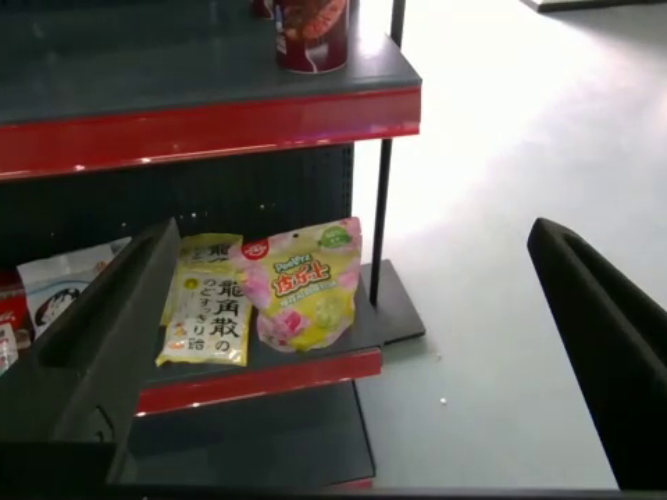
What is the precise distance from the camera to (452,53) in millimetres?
2601

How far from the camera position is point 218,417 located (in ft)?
3.39

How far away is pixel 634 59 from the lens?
2.62 meters

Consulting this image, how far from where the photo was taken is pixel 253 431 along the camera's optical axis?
1017mm

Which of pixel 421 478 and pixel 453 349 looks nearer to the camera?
pixel 421 478

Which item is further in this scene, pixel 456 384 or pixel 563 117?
pixel 563 117

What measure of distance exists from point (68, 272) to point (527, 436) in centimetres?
107.5

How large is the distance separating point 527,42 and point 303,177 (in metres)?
2.50

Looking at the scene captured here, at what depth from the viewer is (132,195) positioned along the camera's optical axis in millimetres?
777

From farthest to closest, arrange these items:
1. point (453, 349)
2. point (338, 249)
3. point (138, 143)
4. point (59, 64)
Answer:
1. point (453, 349)
2. point (338, 249)
3. point (59, 64)
4. point (138, 143)

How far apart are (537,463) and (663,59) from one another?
2.58 m

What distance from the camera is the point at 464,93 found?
228.1 cm

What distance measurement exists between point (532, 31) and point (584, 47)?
324mm

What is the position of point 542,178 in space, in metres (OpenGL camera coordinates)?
(0.842, 0.285, -1.860)

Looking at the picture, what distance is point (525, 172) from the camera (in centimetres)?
187.8

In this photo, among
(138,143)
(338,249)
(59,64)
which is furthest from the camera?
(338,249)

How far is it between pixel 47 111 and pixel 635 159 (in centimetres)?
222.3

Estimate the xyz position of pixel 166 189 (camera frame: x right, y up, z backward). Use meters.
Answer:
(-0.289, 0.104, -0.783)

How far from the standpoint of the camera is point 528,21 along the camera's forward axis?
2.94 metres

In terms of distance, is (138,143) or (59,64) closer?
(138,143)

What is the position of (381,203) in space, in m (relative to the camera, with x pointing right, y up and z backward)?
(0.116, 0.108, -1.093)

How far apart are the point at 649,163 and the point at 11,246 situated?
7.369 ft

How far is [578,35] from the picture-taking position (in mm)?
2810
